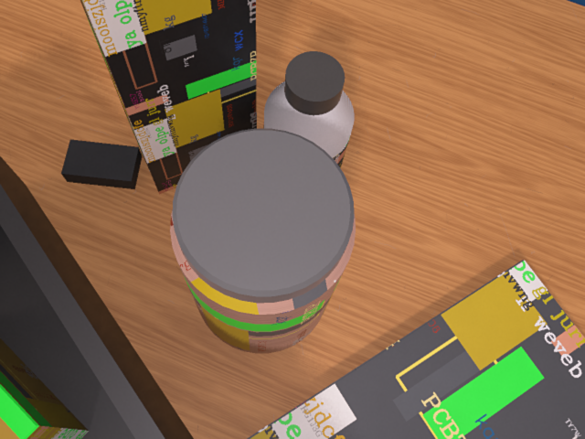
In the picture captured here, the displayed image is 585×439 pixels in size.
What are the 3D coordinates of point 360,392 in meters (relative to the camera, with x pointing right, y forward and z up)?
(0.040, 0.340, -0.101)

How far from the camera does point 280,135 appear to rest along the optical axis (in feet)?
0.85

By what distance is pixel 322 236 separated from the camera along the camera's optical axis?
0.24 meters

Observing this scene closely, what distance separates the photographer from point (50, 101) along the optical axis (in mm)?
415

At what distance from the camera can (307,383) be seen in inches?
13.95

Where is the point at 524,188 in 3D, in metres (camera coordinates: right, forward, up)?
(0.162, 0.410, 0.021)

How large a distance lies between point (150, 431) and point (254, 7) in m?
0.19

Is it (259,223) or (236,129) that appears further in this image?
(236,129)

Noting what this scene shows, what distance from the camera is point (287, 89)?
29.4 cm

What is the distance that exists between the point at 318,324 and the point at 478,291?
102 millimetres

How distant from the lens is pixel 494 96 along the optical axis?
437 millimetres

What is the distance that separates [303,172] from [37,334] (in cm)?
20.7

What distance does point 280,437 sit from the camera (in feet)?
1.08

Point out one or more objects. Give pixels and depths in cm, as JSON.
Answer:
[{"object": "jar", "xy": [262, 236], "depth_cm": 24.1}]

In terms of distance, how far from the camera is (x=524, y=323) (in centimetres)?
36.0

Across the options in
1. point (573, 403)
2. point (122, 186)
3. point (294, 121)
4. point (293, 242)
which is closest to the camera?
point (293, 242)

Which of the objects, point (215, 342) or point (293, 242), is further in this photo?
point (215, 342)

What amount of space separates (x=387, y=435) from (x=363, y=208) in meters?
0.15
